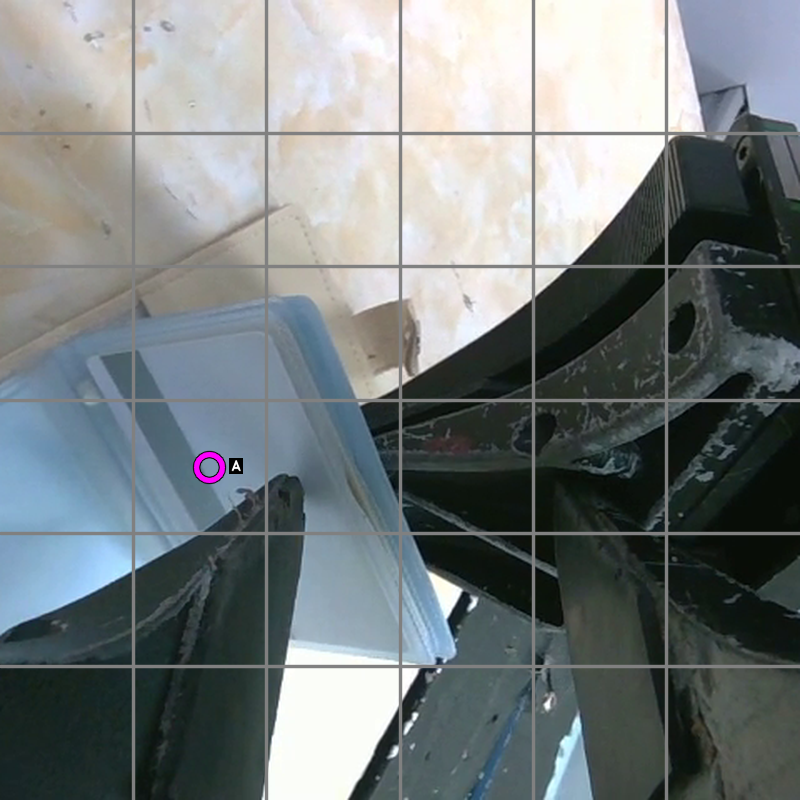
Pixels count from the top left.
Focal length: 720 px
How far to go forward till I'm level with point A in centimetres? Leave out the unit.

1.0

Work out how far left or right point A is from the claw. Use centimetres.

4.8 to the left

